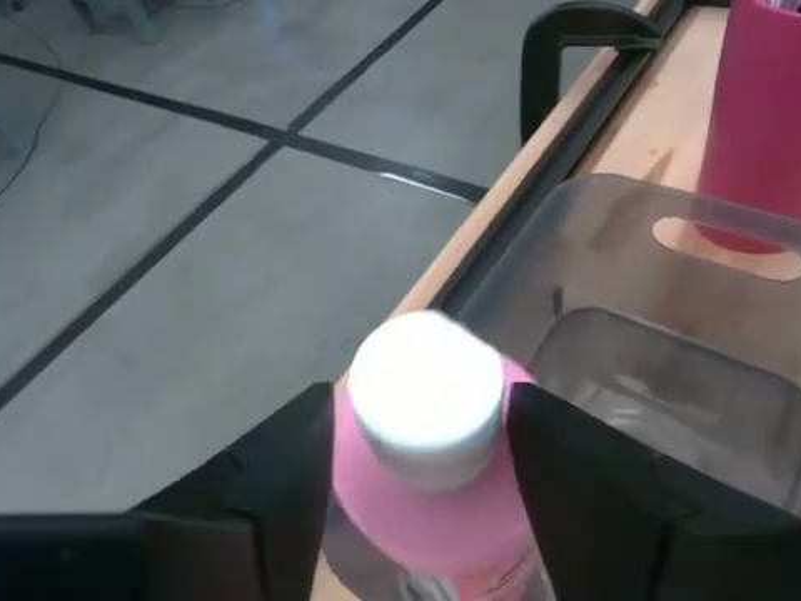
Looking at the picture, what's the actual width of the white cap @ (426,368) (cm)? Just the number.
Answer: 3.0
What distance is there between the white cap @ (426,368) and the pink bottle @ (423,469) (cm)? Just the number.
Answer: 1.8
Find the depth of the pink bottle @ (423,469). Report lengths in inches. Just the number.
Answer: 3.8
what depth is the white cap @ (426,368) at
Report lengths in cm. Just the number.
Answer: 9.7
